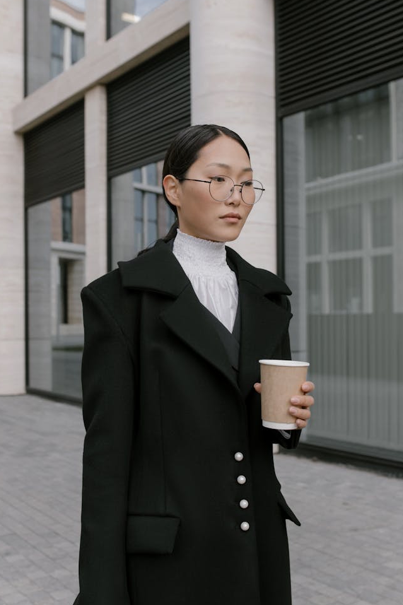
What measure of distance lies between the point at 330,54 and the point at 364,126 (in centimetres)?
79

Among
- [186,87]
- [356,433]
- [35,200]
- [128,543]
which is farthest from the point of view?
[35,200]

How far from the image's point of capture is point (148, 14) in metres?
9.22

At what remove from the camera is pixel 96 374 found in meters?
1.64

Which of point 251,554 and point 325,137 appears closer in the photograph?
point 251,554

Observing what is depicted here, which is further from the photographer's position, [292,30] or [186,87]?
[186,87]

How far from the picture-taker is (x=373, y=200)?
6.84 metres

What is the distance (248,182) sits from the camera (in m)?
1.74

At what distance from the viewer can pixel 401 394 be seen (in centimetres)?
660

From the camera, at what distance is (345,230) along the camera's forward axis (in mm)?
7085

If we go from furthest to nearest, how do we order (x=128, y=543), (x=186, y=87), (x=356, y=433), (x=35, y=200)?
(x=35, y=200) > (x=186, y=87) > (x=356, y=433) > (x=128, y=543)

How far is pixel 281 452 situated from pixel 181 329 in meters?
6.23

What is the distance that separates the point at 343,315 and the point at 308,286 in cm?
57

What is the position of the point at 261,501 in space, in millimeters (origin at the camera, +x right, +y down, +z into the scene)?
(152, 505, 1735)

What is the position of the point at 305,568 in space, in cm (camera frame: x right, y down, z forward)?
(63, 161, 412)

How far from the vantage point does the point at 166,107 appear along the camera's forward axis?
915cm

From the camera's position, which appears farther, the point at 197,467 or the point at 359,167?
the point at 359,167

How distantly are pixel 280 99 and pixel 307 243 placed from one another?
5.17 ft

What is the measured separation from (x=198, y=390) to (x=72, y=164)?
10566 mm

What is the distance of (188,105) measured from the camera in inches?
340

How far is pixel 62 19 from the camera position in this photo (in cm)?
1221

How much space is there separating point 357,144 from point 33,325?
322 inches

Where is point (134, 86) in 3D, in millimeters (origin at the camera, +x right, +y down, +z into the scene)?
(-963, -3086, 9837)
